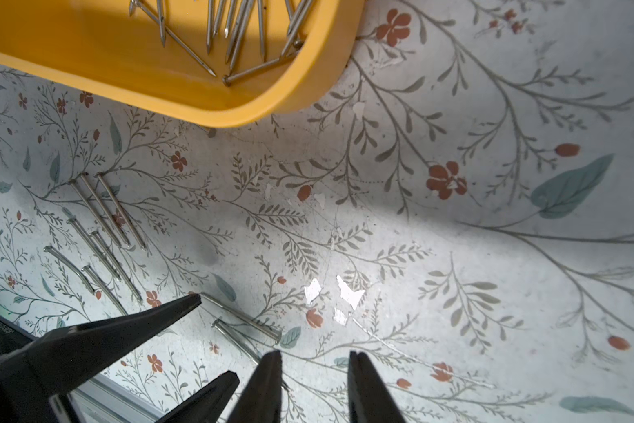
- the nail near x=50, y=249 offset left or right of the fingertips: 11 in left
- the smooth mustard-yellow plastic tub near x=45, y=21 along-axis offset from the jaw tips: 6 in
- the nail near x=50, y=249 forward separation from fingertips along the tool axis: 7 in
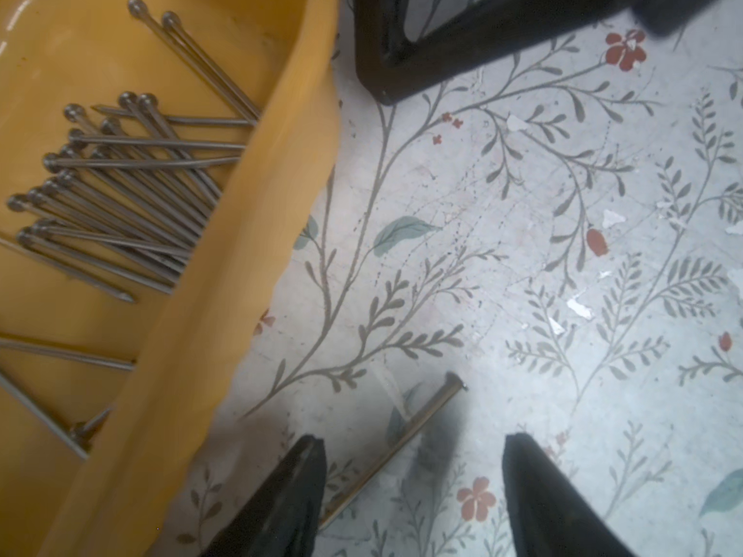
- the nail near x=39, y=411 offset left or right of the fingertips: 5 in left
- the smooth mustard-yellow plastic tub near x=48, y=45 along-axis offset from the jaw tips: 4 in
